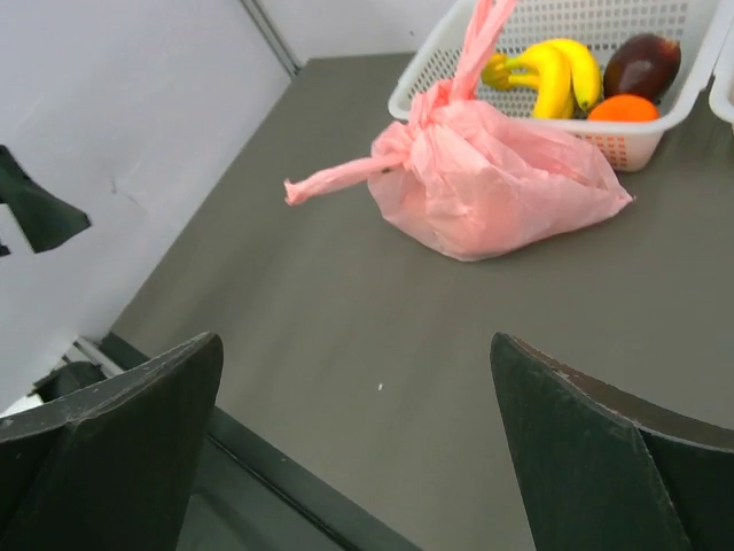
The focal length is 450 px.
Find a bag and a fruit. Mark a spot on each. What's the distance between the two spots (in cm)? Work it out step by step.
Bag: pixel (477, 183), depth ≈ 42.8 cm
Fruit: pixel (643, 68), depth ≈ 50.0 cm
Difference across the image ≈ 25.3 cm
Depth difference = 50.0 - 42.8 = 7.2 cm
Total distance = √(difference across the image² + depth difference²) = √(25.3² + 7.2²) = 26.3 cm
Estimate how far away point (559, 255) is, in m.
0.50
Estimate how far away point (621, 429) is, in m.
0.08
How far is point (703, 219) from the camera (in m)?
0.45
